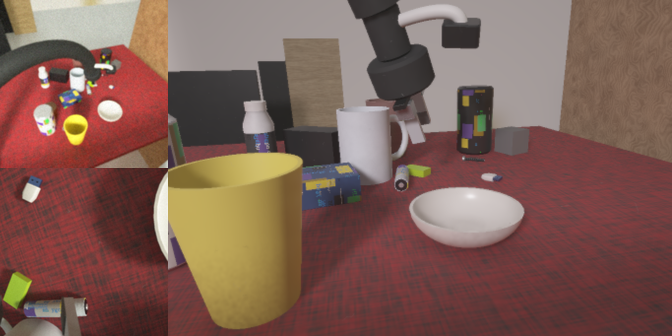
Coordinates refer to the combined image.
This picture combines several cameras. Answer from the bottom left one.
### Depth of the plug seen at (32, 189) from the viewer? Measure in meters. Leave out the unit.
0.171

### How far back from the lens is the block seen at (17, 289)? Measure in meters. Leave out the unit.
0.185

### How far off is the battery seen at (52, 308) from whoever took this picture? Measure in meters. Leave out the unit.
0.172

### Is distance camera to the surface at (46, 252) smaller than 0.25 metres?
yes

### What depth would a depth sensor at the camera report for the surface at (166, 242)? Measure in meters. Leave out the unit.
0.152

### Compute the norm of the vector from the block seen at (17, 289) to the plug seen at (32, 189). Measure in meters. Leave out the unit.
0.109

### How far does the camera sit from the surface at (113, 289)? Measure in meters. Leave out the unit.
0.178

